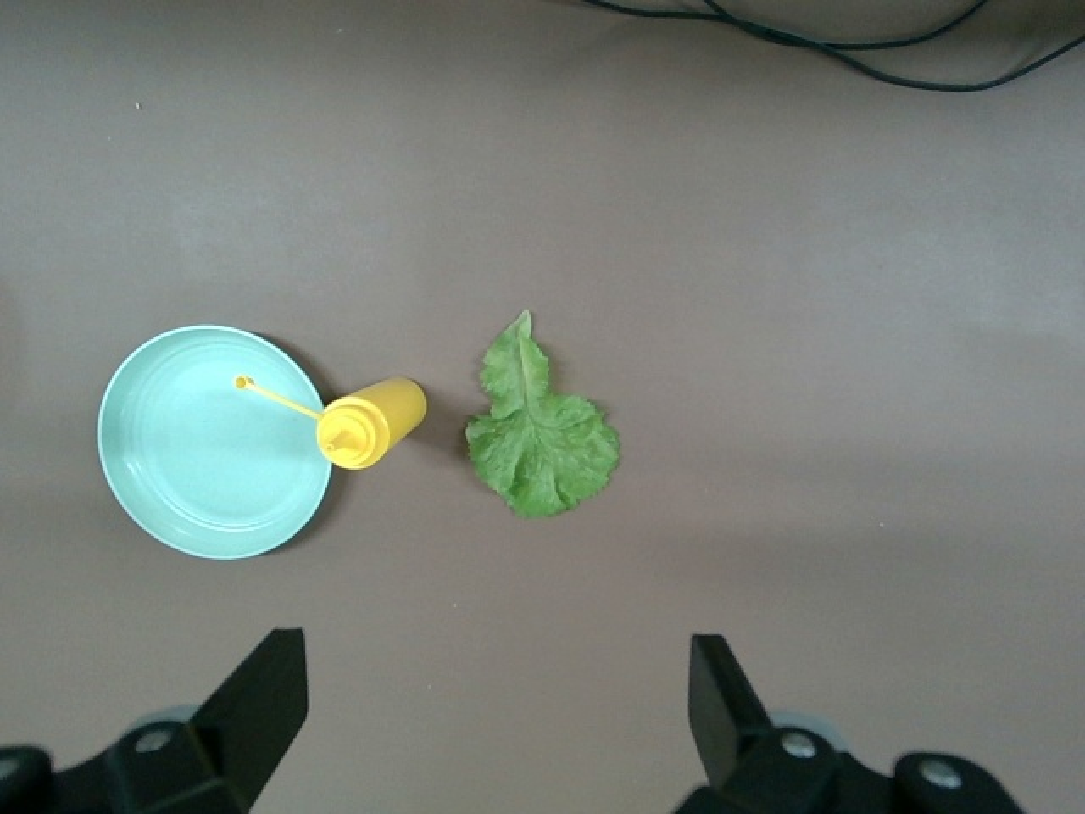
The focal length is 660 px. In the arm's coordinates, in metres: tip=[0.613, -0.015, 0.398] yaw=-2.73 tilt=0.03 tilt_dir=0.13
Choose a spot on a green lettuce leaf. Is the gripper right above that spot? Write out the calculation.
Green lettuce leaf: pixel (539, 438)
Where the gripper would land: (543, 431)
Error right in the picture ≈ -0.003 m
Error up in the picture ≈ -0.006 m
Picture right, in the arm's axes = (cos(yaw), sin(yaw)) = (cos(-2.73), sin(-2.73)) = (-0.916, -0.400)
Picture up, in the arm's axes = (-sin(yaw), cos(yaw)) = (0.400, -0.916)
Move = error right * picture right + error up * picture up = -0.003 * (-0.916, -0.400) + (-0.006) * (0.400, -0.916) = (0.000, 0.007) m
New position = tip + move = (0.613, -0.015) + (0.000, 0.007) = (0.613, -0.008) m
Distance to move = sqrt(0.000^2 + 0.007^2) = 0.007 m
Lined up (within 0.02 m)? 0.007 < 0.02, so yes
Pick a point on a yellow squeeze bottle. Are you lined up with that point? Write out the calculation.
Yellow squeeze bottle: pixel (375, 423)
Where the gripper would land: (543, 431)
Error right in the picture ≈ -0.103 m
Error up in the picture ≈ 0.025 m
Picture right, in the arm's axes = (cos(yaw), sin(yaw)) = (cos(-2.73), sin(-2.73)) = (-0.916, -0.400)
Picture up, in the arm's axes = (-sin(yaw), cos(yaw)) = (0.400, -0.916)
Move = error right * picture right + error up * picture up = -0.103 * (-0.916, -0.400) + 0.025 * (0.400, -0.916) = (0.104, 0.018) m
New position = tip + move = (0.613, -0.015) + (0.104, 0.018) = (0.717, 0.003) m
Distance to move = sqrt(0.104^2 + 0.018^2) = 0.106 m
Lined up (within 0.02 m)? 0.106 >= 0.02, so no
